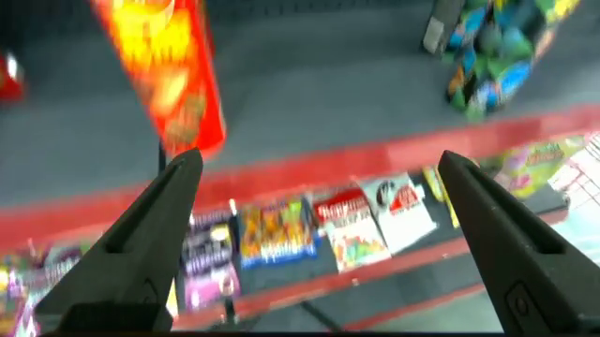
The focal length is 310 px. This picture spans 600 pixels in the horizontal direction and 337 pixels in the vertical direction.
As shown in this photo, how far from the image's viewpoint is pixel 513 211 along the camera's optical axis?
0.093 m

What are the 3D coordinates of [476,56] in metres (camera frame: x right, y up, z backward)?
(0.188, 0.126, -0.323)

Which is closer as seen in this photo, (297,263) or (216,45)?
(216,45)

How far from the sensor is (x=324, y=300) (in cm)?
100.3

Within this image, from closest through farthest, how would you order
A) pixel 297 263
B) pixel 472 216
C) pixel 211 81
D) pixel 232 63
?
pixel 472 216, pixel 211 81, pixel 232 63, pixel 297 263

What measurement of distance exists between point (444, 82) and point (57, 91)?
475 millimetres

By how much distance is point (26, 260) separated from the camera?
0.640 meters

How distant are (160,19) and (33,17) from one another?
1.183ft

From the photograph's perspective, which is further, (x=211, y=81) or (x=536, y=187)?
(x=536, y=187)

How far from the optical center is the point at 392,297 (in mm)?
1026

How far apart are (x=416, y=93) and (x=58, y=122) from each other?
0.411 meters

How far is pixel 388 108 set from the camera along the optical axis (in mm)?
355

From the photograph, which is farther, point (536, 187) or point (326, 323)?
point (326, 323)

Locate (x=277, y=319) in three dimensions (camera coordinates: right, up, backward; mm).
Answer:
(-71, -456, -962)

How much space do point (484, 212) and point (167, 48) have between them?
0.730 ft

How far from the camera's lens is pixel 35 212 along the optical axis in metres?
0.269

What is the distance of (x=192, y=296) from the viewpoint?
23.65 inches

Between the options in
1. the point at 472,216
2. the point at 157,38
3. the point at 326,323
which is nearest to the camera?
the point at 472,216

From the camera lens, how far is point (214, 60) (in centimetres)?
40.4

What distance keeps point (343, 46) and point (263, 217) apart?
1.303 feet

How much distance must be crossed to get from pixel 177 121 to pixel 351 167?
0.574 ft

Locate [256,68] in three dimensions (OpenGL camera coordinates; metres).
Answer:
(-0.056, 0.138, -0.396)

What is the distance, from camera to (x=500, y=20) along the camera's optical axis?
0.290m
